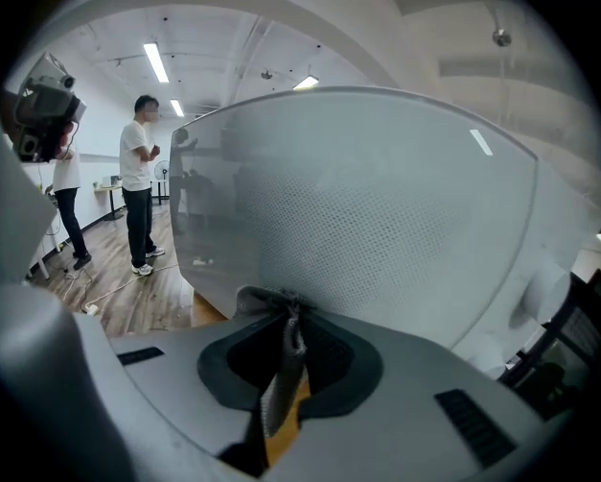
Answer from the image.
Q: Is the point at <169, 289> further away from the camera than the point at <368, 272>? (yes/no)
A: yes
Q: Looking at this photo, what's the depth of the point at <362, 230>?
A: 7.6 centimetres
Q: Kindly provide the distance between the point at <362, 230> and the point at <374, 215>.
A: 1.0 centimetres
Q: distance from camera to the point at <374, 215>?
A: 7.2 centimetres
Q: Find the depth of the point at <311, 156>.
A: 7.6 centimetres
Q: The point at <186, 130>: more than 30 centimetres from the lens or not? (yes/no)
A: no
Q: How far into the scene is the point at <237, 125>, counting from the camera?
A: 9.0 centimetres
